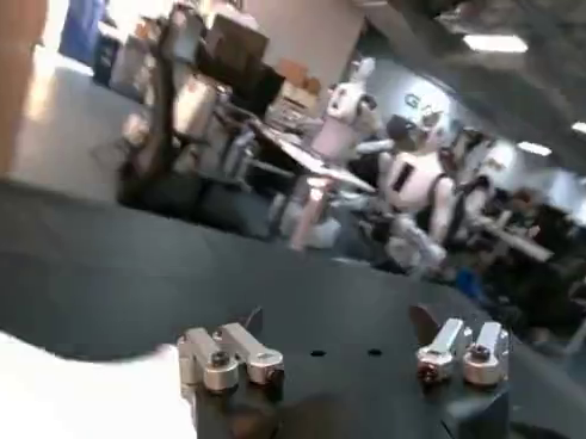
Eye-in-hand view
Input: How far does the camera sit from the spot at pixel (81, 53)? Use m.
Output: Approx. 5.41 m.
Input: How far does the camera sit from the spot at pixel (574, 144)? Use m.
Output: Approx. 5.86 m.
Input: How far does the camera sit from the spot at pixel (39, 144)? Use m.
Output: Approx. 2.78 m.
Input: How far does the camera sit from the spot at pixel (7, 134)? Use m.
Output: Approx. 1.94 m.
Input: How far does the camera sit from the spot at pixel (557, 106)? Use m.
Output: Approx. 5.84 m.
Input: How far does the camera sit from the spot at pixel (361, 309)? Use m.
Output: Approx. 0.56 m.
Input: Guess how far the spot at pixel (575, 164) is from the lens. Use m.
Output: Approx. 5.87 m.
